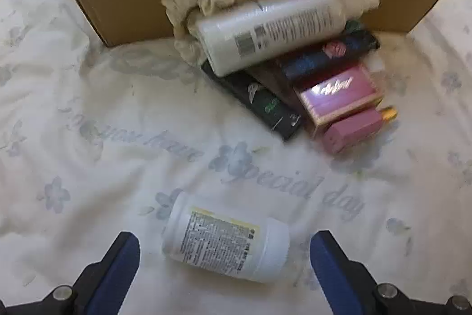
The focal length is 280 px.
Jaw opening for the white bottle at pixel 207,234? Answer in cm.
3.1
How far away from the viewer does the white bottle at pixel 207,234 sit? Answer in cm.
11.9
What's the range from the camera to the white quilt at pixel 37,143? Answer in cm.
16.7
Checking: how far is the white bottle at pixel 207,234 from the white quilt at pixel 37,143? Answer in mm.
143
